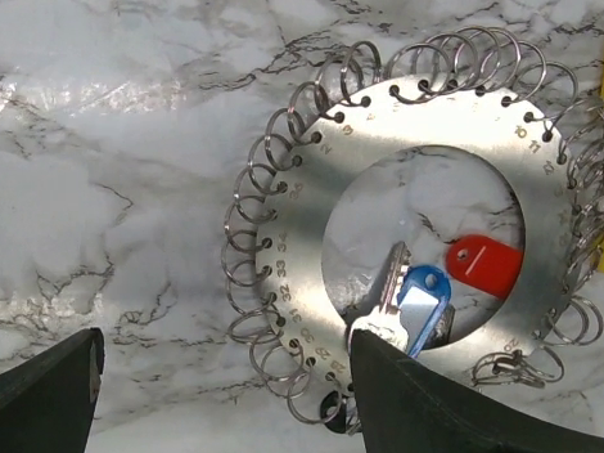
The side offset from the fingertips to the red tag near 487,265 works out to 11 cm to the right.
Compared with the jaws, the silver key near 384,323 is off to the right.
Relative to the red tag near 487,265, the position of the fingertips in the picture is lower.
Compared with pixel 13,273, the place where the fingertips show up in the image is lower.
